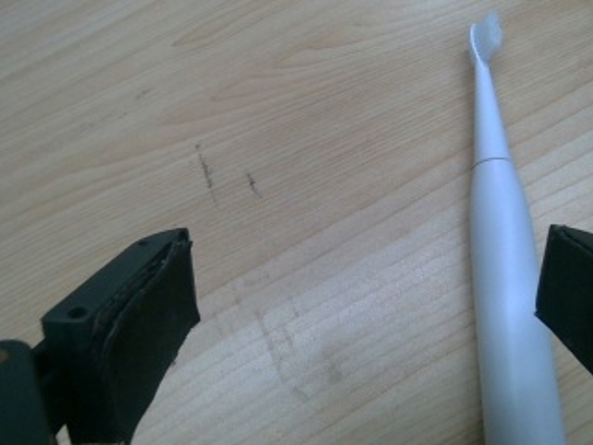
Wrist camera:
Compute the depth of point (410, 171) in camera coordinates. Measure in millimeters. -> Somewhere near 191 millimeters.
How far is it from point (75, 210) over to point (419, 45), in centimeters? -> They're about 21.1 centimeters apart.
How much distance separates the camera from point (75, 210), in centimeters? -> It's roughly 23.0 centimeters from the lens.
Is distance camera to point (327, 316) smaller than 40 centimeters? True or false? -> True.
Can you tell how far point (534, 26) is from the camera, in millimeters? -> 203 millimeters or so.
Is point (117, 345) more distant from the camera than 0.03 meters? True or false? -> True.
